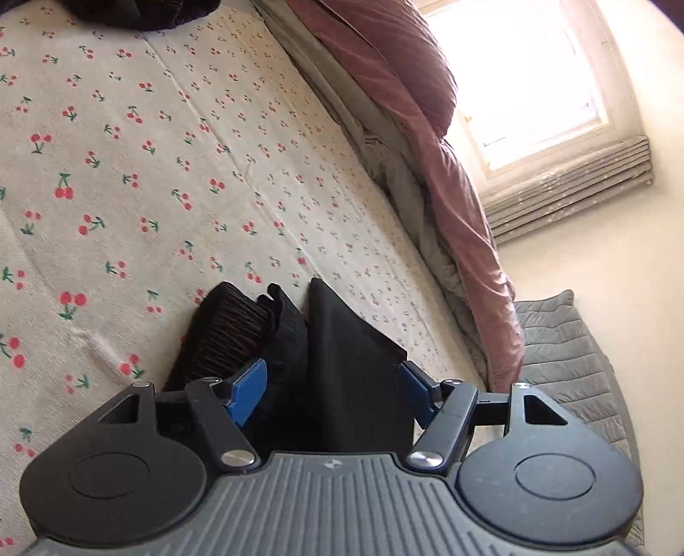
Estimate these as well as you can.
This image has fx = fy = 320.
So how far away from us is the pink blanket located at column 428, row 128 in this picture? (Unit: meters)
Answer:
0.614 meters
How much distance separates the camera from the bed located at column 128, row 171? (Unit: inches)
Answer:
6.3 inches
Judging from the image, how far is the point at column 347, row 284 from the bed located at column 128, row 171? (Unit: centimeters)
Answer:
25.6 centimeters
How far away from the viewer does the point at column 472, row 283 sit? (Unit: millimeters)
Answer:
792 millimeters
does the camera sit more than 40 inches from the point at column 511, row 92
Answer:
Yes
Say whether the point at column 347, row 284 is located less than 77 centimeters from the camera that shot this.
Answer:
Yes
